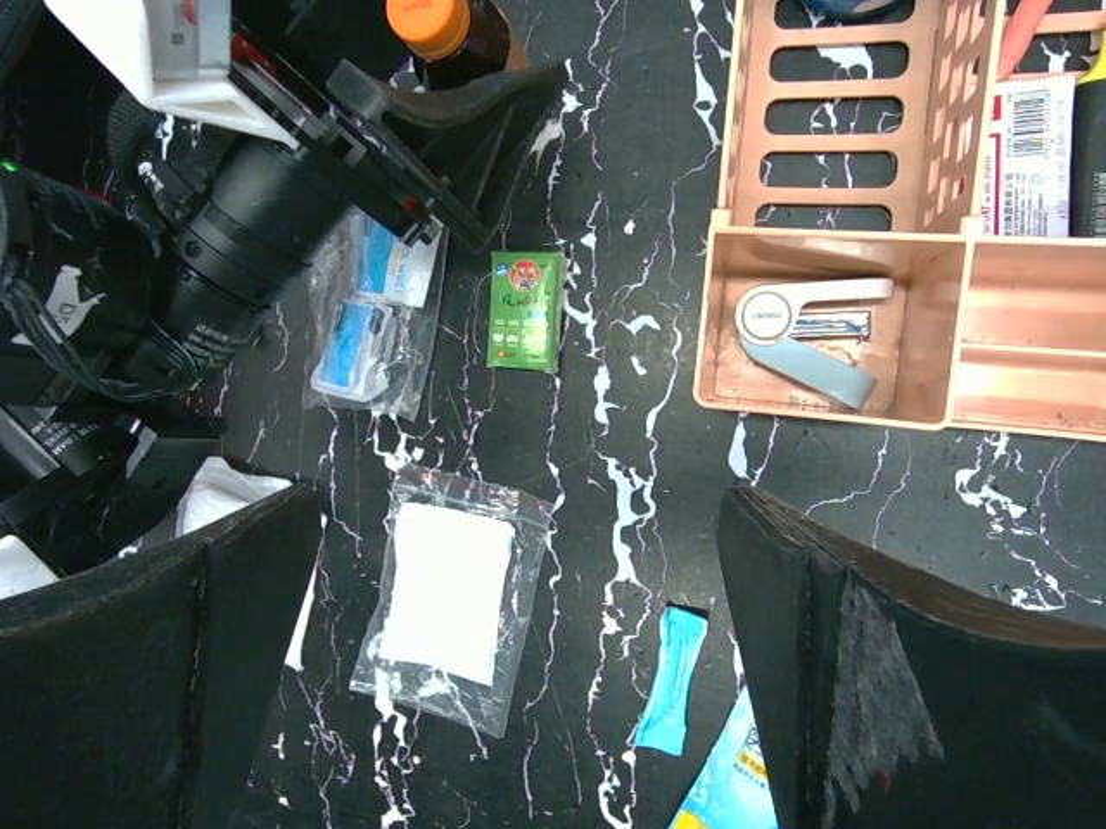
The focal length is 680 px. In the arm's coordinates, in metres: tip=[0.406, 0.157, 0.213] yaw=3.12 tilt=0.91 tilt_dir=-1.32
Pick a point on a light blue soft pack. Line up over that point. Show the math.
Light blue soft pack: pixel (662, 726)
Spot straight below the gripper: (657, 450)
Gap right in the picture ≈ 0.004 m
Gap up in the picture ≈ -0.138 m
Picture right, in the arm's axes = (cos(yaw), sin(yaw)) = (cos(3.12), sin(3.12)) = (-1.000, 0.022)
Picture up, in the arm's axes = (-sin(yaw), cos(yaw)) = (-0.022, -1.000)
Move = gap right × picture right + gap up × picture up = 0.004 × (-1.000, 0.022) + (-0.138) × (-0.022, -1.000) = (-0.001, 0.138) m
Goal = tip + move = (0.406, 0.157) + (-0.001, 0.138) = (0.405, 0.295) m
Length of the move = √((-0.001)² + 0.138²) = 0.138 m
Lined up already (within 0.02 m)? 0.138 ≥ 0.02, so no
